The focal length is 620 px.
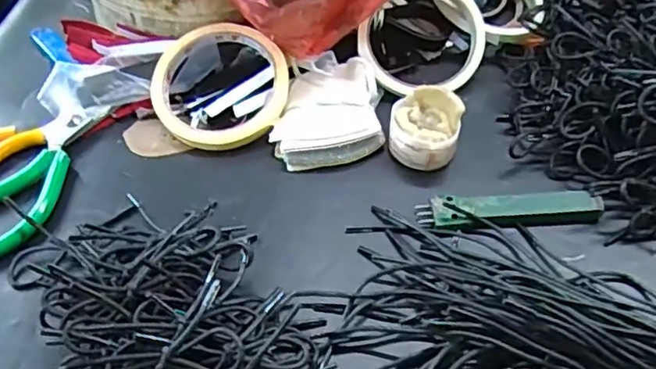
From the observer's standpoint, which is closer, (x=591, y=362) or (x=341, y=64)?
(x=591, y=362)

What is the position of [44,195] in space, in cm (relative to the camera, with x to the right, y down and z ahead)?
(-17.5, 0.7, 38.1)

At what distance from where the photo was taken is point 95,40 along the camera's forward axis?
0.474 meters

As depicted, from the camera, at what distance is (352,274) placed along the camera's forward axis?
0.348 metres

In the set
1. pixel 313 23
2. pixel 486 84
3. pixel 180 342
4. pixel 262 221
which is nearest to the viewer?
pixel 180 342

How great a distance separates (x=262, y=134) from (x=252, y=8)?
0.283 feet

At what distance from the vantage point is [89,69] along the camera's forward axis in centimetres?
43.5

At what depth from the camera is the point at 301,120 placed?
16.22 inches

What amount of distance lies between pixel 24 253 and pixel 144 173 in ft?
0.279

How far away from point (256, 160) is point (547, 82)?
21.5 cm

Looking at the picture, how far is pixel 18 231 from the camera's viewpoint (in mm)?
362

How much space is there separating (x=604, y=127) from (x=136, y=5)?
13.15 inches

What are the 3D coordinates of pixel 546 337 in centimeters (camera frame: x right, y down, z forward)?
(10.6, 7.4, 30.0)

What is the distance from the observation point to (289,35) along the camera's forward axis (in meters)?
0.426

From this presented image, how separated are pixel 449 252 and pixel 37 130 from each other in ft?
0.927

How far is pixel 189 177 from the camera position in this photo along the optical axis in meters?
0.396

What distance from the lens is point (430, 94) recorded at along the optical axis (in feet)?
1.333

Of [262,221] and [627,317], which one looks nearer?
[627,317]

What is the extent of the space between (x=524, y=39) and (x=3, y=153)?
38.0 cm

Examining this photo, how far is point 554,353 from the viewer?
0.299 m

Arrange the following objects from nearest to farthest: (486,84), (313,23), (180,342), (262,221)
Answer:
(180,342) → (262,221) → (313,23) → (486,84)

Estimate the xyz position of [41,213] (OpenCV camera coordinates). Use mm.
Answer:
(-173, 18, 373)

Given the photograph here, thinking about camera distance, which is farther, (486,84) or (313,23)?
(486,84)
